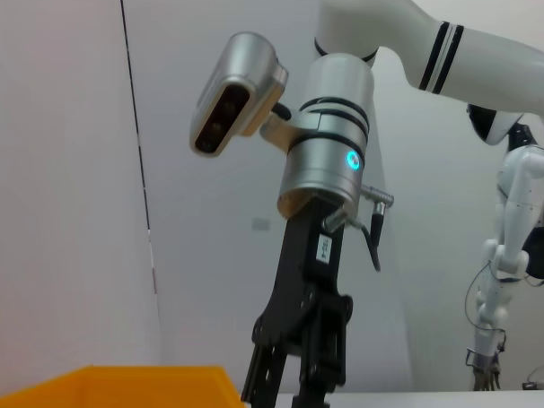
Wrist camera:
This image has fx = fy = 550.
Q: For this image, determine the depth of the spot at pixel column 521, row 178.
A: The spot at pixel column 521, row 178 has a depth from the camera of 1.822 metres.
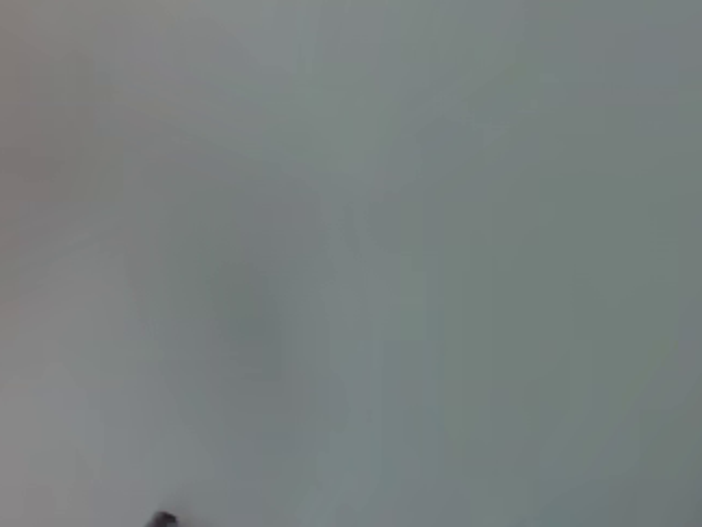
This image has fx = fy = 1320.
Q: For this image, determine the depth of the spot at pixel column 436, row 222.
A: The spot at pixel column 436, row 222 has a depth from the camera of 0.196 metres.
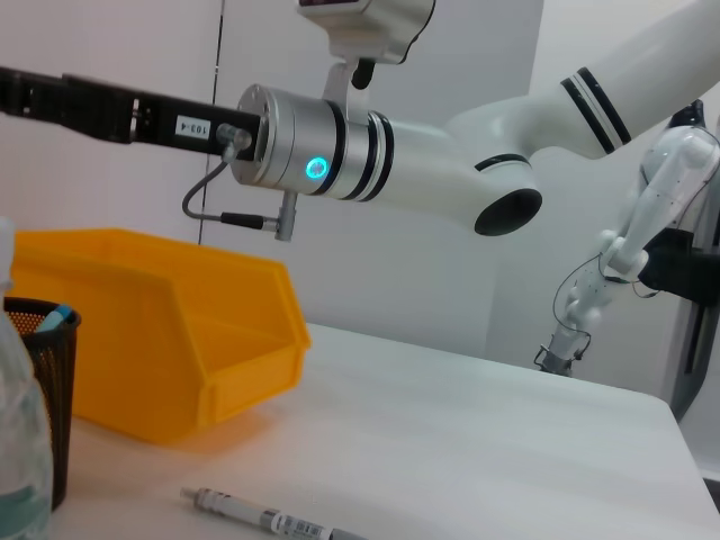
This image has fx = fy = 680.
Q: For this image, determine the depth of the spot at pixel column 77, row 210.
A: The spot at pixel column 77, row 210 has a depth from the camera of 0.689 metres.
